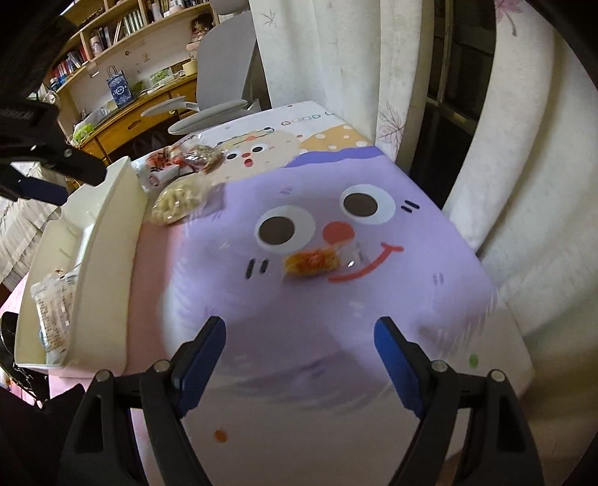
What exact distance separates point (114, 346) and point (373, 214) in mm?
313

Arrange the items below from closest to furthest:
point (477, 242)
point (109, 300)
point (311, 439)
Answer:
point (311, 439) → point (109, 300) → point (477, 242)

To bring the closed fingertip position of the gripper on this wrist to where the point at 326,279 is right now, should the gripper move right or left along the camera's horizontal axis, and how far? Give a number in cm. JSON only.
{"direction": "right", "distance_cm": 2.3}

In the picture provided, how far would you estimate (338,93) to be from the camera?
34.2 cm

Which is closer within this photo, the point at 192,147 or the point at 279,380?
the point at 279,380

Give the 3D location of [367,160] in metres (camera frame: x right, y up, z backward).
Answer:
(0.096, 0.139, -0.297)

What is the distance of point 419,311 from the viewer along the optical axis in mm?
181

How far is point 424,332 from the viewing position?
0.17 metres

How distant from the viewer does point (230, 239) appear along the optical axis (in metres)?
0.25

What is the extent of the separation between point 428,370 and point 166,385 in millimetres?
96

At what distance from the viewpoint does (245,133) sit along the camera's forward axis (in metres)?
0.39

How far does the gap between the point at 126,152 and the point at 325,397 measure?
1.69 m

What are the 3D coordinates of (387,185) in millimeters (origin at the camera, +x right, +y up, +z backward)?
(110, 91, -266)

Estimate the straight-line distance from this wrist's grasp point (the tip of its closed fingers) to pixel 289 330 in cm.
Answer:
6.3

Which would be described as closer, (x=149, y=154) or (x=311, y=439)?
(x=311, y=439)

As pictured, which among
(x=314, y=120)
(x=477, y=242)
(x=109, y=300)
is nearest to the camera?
(x=109, y=300)

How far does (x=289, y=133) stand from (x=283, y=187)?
0.15 meters

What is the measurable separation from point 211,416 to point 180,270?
0.515ft

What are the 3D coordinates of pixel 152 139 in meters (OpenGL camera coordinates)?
(-1.004, 0.805, -1.170)

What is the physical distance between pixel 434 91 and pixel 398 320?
0.43 meters

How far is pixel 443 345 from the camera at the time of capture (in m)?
0.16

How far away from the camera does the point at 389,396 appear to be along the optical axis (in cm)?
14.7

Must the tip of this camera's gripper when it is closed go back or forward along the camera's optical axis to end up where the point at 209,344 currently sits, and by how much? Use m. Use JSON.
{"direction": "back", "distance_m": 0.037}

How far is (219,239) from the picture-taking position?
248 millimetres

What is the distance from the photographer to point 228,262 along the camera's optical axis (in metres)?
0.23

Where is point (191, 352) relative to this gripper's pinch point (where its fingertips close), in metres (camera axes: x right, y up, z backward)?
(-0.046, -0.002, 0.049)

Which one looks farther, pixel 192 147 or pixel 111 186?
pixel 192 147
